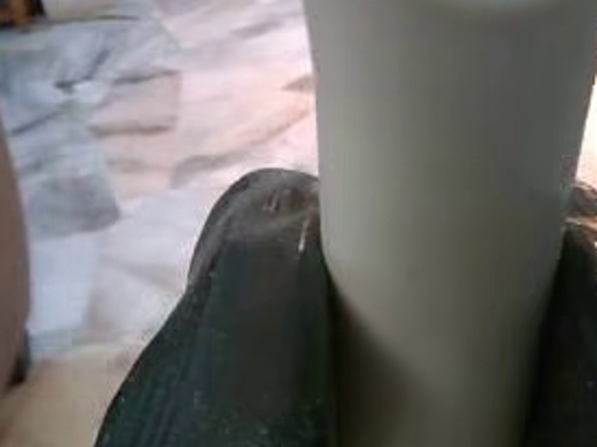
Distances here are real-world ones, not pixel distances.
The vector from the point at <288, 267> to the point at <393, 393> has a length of 1.5cm.
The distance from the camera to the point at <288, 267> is 7.4cm.
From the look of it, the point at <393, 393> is 7.9cm from the camera.
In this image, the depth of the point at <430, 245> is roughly 6.7cm.
